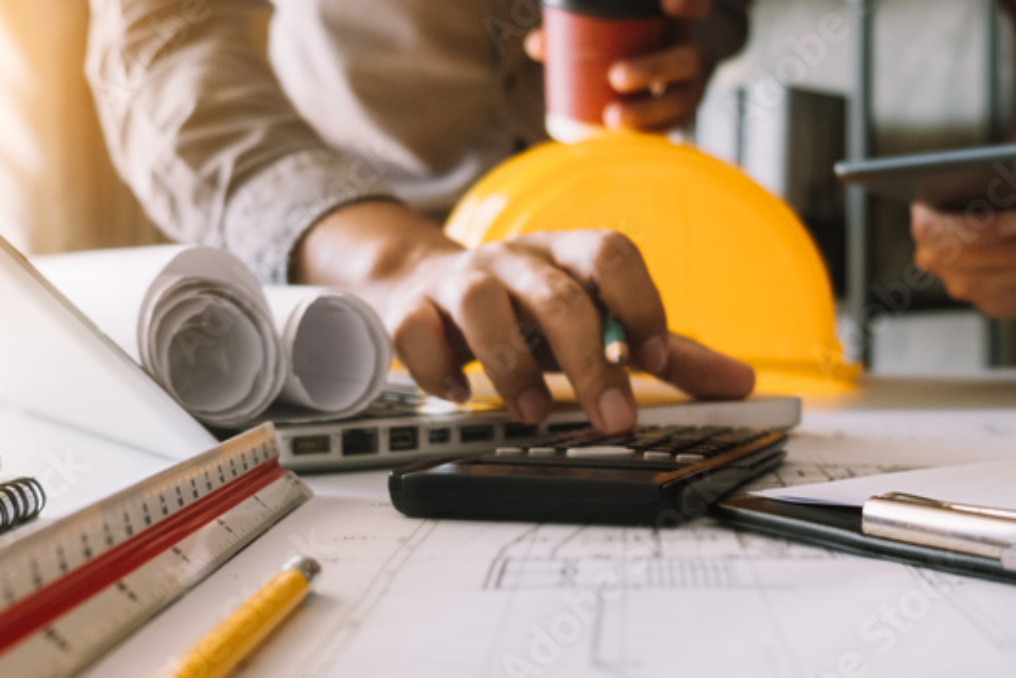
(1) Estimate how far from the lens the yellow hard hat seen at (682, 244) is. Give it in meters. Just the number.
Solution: 0.755
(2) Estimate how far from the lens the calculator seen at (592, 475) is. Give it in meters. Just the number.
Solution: 0.380
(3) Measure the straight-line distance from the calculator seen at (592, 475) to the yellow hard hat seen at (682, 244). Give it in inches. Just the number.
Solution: 15.2
